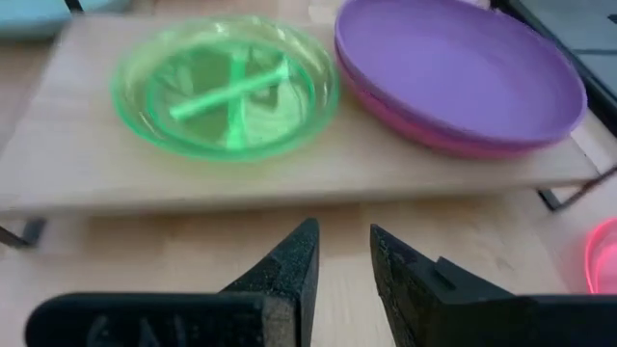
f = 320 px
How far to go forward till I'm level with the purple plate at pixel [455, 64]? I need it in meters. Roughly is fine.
Approx. 0.20 meters
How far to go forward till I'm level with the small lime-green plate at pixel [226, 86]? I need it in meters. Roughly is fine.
Approx. 0.15 meters
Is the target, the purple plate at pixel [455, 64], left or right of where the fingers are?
Right
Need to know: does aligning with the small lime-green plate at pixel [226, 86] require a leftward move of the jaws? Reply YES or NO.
YES
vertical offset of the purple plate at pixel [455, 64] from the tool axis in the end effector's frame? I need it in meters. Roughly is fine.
Up by 0.05 meters
